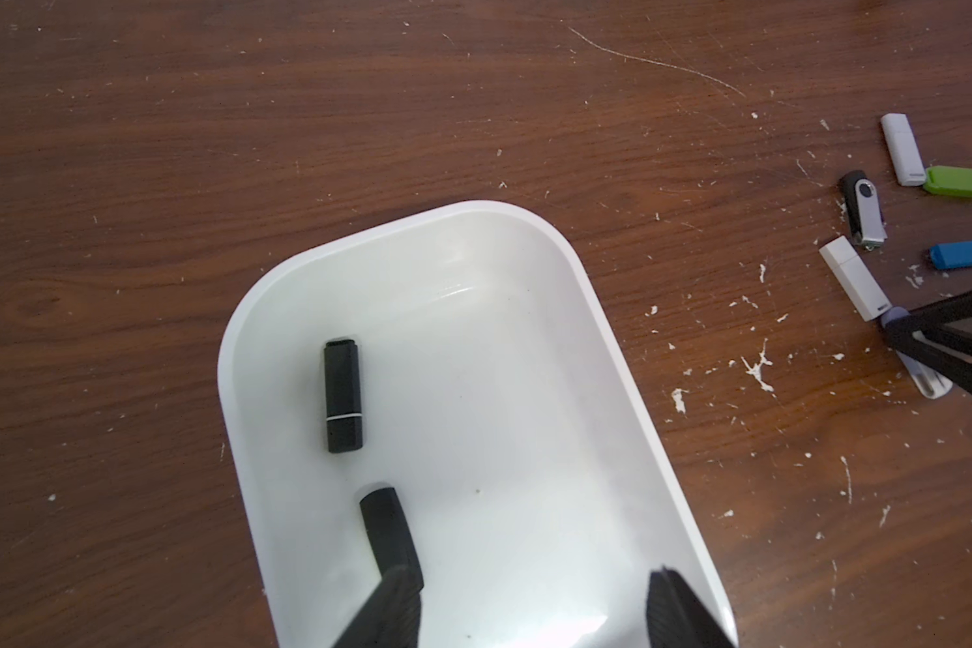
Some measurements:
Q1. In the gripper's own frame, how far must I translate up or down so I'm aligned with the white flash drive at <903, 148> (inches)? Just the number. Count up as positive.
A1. 2

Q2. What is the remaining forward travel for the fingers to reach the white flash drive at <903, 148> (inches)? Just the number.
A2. 12

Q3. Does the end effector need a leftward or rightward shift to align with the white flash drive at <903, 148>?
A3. right

